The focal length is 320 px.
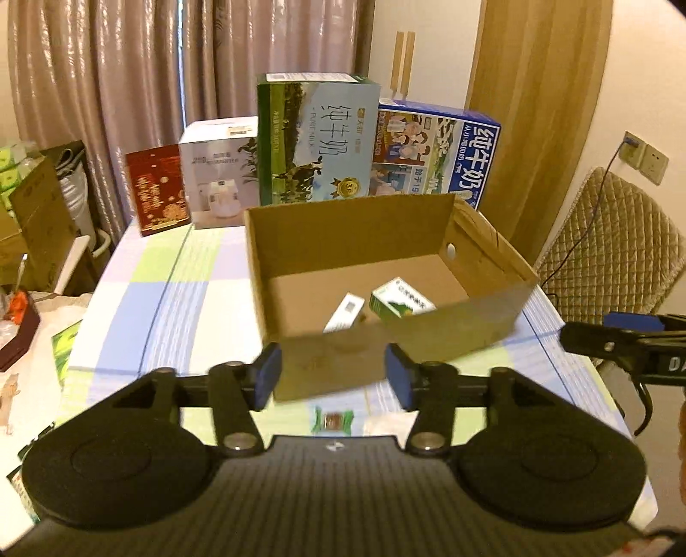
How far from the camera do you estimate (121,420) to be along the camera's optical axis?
0.188ft

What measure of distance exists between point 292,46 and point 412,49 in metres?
0.58

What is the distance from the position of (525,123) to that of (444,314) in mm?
686

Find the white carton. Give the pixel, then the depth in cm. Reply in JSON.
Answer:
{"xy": [346, 310], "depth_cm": 40.9}

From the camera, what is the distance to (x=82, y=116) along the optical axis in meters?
0.99

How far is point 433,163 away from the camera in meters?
0.61

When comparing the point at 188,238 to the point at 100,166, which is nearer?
the point at 188,238

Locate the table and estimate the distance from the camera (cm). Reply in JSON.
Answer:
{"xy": [171, 300], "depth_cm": 44.6}

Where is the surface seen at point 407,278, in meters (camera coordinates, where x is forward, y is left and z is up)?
(0.522, -0.120, -0.010)

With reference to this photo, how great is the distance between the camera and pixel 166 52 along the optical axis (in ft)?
3.22

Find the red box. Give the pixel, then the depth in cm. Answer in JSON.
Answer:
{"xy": [157, 195], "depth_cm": 51.7}

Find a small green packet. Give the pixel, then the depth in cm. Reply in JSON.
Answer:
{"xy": [335, 419], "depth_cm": 32.6}

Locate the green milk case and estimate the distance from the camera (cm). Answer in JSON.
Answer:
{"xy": [317, 143], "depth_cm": 51.6}

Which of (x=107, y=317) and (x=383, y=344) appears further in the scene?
(x=107, y=317)

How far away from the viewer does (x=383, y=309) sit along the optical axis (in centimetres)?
44.0

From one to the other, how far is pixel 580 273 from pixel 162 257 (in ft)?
3.57

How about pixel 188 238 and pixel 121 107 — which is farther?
pixel 121 107

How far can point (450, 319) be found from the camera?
0.32 m

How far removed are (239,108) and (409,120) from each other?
1007mm

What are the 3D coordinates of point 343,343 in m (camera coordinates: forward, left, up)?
(0.288, -0.008, -0.065)

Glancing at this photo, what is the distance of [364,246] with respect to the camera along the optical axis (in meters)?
0.51

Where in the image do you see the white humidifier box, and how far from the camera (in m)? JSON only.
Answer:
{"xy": [218, 178], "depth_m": 0.520}

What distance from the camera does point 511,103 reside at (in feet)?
2.06
